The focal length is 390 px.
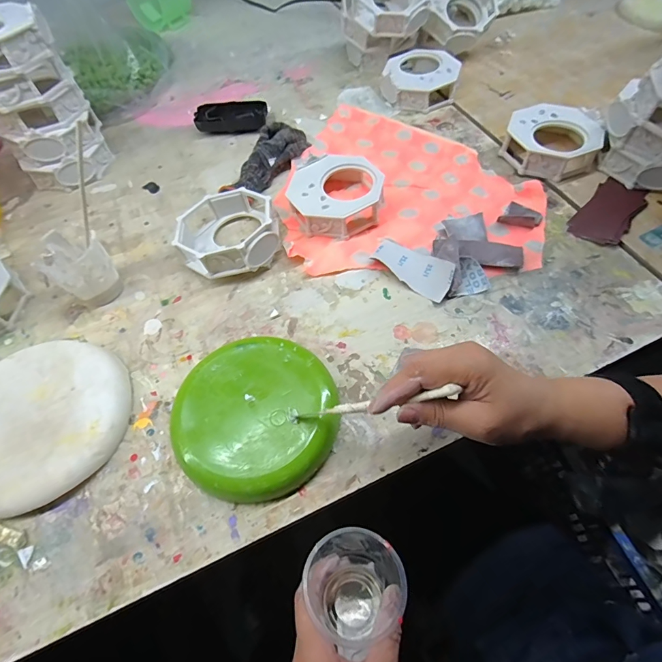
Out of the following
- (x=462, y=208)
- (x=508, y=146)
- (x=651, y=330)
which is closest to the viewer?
(x=651, y=330)

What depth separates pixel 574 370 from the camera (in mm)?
378

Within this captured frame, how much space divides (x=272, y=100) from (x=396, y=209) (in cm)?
32.8

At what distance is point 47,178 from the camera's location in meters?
0.555

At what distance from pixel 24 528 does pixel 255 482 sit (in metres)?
0.201

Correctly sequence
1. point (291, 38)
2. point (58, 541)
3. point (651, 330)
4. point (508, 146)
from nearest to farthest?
point (58, 541), point (651, 330), point (508, 146), point (291, 38)

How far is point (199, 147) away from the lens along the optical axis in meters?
0.603

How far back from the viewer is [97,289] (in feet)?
1.436

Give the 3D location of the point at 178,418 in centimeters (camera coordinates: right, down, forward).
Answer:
(-13.7, 7.8, 34.9)

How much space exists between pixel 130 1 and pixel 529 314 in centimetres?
97.1

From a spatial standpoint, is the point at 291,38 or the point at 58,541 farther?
the point at 291,38

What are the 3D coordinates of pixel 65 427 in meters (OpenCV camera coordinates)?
(-0.245, 0.089, 0.360)

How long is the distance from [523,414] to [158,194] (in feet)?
1.742

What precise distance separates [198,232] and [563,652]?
578mm

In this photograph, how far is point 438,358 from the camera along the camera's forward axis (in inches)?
10.54

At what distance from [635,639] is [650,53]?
0.847 meters

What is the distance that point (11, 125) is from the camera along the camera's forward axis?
502 mm

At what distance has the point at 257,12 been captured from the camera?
830 mm

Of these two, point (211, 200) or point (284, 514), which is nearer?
point (284, 514)

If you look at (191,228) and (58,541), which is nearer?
(58,541)

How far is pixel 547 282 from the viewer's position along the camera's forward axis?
1.425ft

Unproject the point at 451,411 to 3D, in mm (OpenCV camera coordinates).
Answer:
(82, 55, 268)

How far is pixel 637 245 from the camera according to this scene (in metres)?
0.450
